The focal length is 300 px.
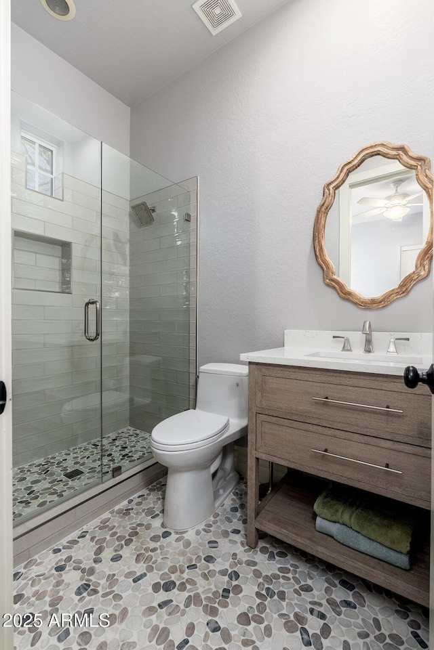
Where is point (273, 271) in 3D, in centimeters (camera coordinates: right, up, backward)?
(35, 33, -184)

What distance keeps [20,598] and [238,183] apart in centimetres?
231

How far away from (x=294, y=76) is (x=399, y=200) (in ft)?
3.21

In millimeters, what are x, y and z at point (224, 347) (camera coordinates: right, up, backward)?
(50, -158, -2098)

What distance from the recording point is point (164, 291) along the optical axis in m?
2.25

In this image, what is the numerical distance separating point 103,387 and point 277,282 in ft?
4.43

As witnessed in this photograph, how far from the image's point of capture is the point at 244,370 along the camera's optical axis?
1.86 metres

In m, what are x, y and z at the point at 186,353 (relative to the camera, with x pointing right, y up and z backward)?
(-0.23, -0.22, -2.28)

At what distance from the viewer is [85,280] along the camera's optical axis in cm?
197

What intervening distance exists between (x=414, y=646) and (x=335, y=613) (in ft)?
0.78

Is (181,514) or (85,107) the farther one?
(85,107)

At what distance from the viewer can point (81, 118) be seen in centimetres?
225

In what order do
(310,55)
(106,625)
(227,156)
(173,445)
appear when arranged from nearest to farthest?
1. (106,625)
2. (173,445)
3. (310,55)
4. (227,156)

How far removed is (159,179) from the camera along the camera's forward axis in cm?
225

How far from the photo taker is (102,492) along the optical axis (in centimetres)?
164

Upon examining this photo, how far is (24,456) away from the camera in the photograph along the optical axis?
1.80 m

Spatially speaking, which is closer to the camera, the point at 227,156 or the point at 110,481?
the point at 110,481

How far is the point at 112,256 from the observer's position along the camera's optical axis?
2.13m

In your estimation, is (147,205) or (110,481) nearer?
(110,481)

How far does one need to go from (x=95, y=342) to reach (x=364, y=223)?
68.1 inches

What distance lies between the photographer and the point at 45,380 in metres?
1.87

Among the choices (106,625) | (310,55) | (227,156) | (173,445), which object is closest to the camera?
(106,625)

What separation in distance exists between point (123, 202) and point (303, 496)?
6.99ft
